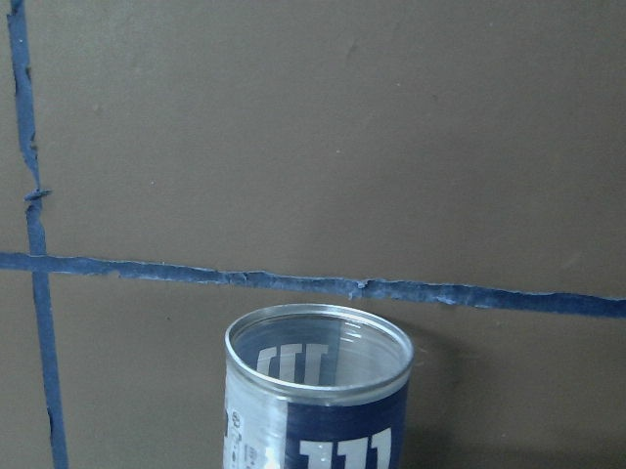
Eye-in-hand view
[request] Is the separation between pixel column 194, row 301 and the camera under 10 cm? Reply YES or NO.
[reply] NO
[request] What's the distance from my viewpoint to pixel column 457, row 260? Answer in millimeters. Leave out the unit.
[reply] 207
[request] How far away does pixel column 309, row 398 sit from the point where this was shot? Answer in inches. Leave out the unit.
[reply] 6.0
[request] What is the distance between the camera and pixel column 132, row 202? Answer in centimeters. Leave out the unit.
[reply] 23.1
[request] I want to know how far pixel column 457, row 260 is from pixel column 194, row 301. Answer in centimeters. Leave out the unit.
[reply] 13.2
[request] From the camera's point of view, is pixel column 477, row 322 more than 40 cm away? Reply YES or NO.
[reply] NO
